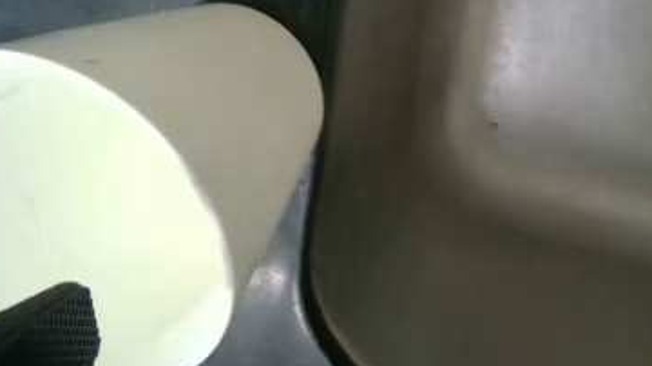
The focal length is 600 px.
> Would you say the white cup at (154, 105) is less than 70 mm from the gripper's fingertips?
yep
